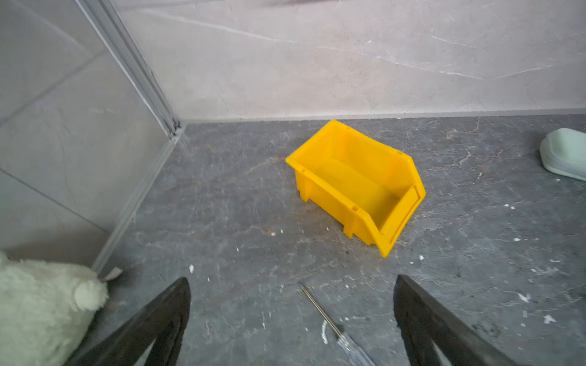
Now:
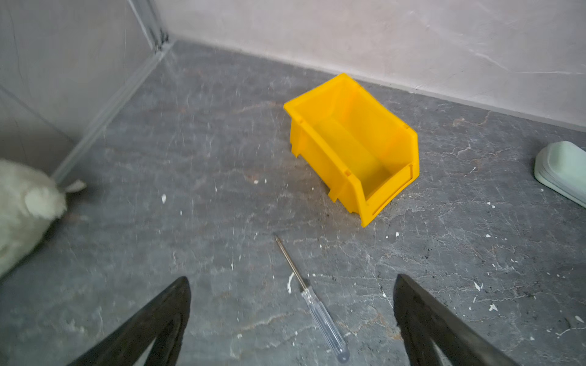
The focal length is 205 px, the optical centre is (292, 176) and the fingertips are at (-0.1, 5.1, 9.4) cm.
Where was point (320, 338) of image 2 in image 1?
out of view
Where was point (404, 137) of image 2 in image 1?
[400, 162]
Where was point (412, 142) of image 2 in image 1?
[409, 165]
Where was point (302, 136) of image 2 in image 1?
[307, 182]
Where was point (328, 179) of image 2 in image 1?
[339, 216]
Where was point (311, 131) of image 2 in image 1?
[314, 177]
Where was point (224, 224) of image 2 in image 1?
[250, 282]
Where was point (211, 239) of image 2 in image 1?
[240, 301]
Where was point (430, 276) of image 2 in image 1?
[468, 296]
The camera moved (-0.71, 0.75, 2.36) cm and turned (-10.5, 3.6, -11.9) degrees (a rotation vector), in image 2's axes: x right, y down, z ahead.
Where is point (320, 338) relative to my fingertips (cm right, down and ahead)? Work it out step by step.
In image 1: out of view, so can't triangulate
Depth ≈ 23.1 cm
Right of the camera ≈ 3.2 cm
Down from the camera ≈ 17.0 cm
From the fingertips = (right, down, depth) - fingertips = (3.2, 17.0, 23.1) - (-0.1, 5.1, 9.4) = (3.3, 11.9, 13.7) cm
Between the fingers? no
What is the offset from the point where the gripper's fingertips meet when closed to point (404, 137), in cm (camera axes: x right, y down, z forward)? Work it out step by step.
In image 1: (400, 162)
Lens distortion: small
Corrected for the turn = (400, 162) rotated by (10.5, -3.6, 11.9) degrees = (390, 146)
Disparity in x = 390 - 404 = -14 px
Pixels from centre = 390 - 292 = 98 px
Depth = (focal length * move right - pixels from centre * move ahead) / disparity = (205 * (-0.71) - 98 * 2.36) / (-14) = (-145.55 - 231.28) / (-14) = -376.83 / (-14) = 26.9 cm
Right of the camera ≈ 14.7 cm
Down from the camera ≈ -4.8 cm
From the fingertips = (right, down, depth) - fingertips = (14.7, -4.8, 26.9) - (-0.1, 5.1, 9.4) = (14.8, -9.9, 17.5) cm
Between the fingers? no
